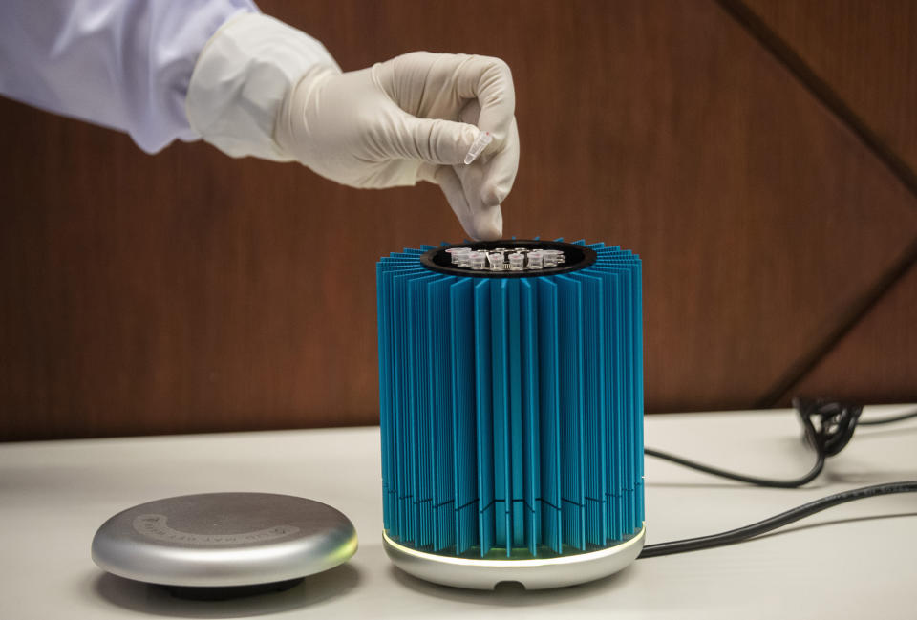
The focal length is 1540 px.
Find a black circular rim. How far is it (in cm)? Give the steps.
Pixel: (567, 248)
Edges: (420, 260), (596, 256)
Span in the image = sqrt((596 - 420)^2 + (260 - 256)^2) = 176 px
Physical span ≈ 9.4 cm
Depth = focal length * physical span / span in the image = 1540 * 9.4 / 176 = 82.2 cm
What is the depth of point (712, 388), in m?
1.229
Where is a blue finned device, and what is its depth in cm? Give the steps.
Pixel: (511, 412)
Edges: (508, 243), (517, 581)
Span in the image = sqrt((517 - 508)^2 + (581 - 243)^2) = 338 px
Physical span ≈ 17.3 cm
Depth = focal length * physical span / span in the image = 1540 * 17.3 / 338 = 78.8 cm
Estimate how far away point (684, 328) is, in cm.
121.5
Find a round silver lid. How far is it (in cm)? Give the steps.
Pixel: (224, 539)
Edges: (93, 545), (354, 535)
Span in the image = sqrt((354 - 93)^2 + (545 - 535)^2) = 261 px
Physical span ≈ 13.5 cm
Depth = focal length * physical span / span in the image = 1540 * 13.5 / 261 = 79.7 cm
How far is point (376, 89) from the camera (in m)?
0.979
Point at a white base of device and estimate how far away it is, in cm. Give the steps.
Pixel: (514, 567)
Edges: (399, 567), (636, 558)
Span in the image = sqrt((636 - 399)^2 + (567 - 558)^2) = 237 px
Physical span ≈ 12.1 cm
Depth = focal length * physical span / span in the image = 1540 * 12.1 / 237 = 78.6 cm
